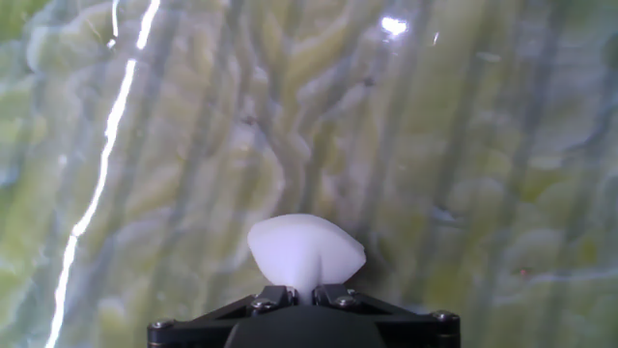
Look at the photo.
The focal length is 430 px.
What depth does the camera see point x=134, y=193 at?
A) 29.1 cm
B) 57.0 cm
A) 29.1 cm
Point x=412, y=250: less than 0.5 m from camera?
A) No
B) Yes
B) Yes
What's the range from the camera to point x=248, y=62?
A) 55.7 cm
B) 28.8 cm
B) 28.8 cm
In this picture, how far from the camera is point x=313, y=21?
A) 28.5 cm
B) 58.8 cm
A) 28.5 cm
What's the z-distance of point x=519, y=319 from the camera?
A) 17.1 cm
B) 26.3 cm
B) 26.3 cm
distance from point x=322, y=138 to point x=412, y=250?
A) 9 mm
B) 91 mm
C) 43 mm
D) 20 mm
B) 91 mm
